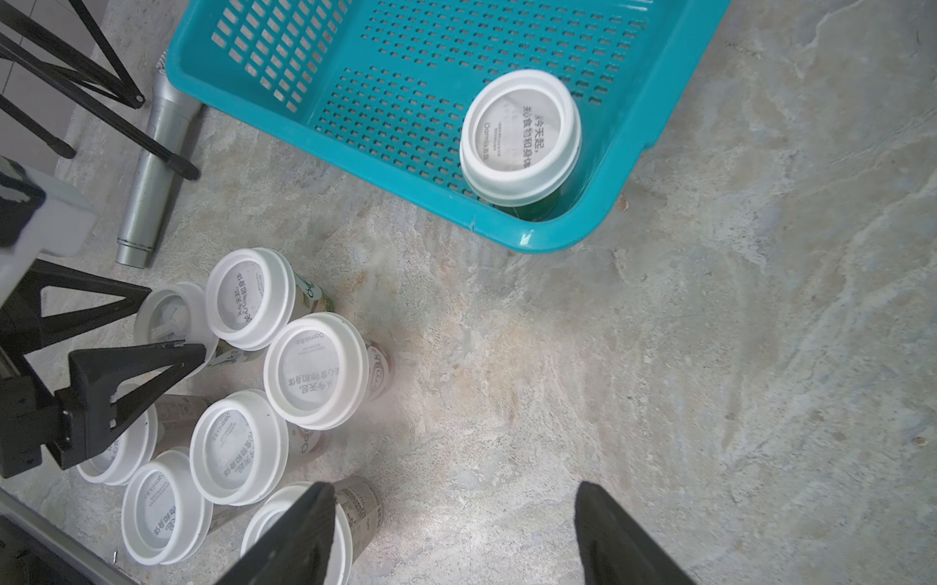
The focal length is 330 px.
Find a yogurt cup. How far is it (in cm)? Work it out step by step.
Position in the image: (258, 295)
Endpoints: (208, 322), (295, 273)
Size in pixels = √((295 − 208)² + (322 − 273)²) = 100 px
Physical size ≈ 7.5 cm
Depth = focal length × physical size / size in pixels = 330 × 7.5 / 100 = 24.8 cm
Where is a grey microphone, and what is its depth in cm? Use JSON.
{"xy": [177, 108], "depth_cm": 38.4}
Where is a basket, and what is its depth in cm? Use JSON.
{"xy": [359, 78], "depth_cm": 33.7}
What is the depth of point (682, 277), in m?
0.23
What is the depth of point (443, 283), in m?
0.28
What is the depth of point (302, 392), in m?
0.22
